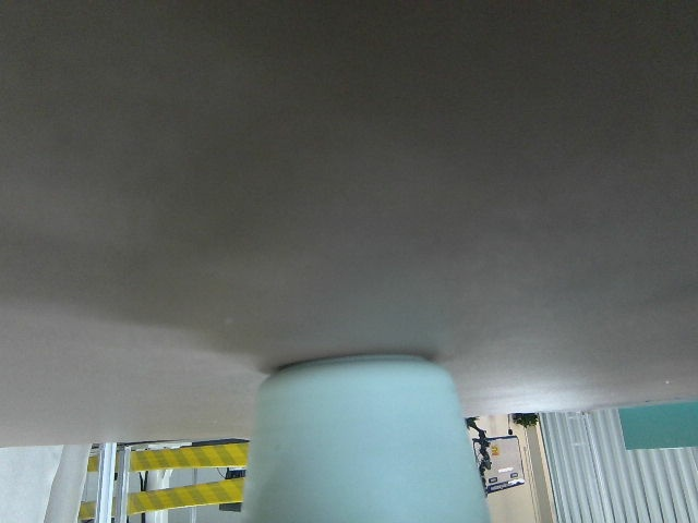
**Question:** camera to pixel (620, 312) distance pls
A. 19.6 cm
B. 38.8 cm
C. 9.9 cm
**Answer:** C. 9.9 cm

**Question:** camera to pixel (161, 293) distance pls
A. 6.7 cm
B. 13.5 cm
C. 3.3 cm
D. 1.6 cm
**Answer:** A. 6.7 cm

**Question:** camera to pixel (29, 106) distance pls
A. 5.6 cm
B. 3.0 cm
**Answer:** B. 3.0 cm

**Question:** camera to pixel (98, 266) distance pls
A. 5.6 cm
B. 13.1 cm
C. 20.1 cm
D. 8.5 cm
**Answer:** A. 5.6 cm

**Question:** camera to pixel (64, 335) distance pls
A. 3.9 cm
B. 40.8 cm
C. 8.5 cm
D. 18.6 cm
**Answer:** C. 8.5 cm

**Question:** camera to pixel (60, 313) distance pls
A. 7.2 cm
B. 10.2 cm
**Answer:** A. 7.2 cm

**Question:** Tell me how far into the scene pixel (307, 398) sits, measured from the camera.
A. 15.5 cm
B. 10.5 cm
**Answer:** B. 10.5 cm

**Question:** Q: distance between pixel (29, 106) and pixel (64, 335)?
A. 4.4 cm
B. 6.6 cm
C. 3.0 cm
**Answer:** B. 6.6 cm

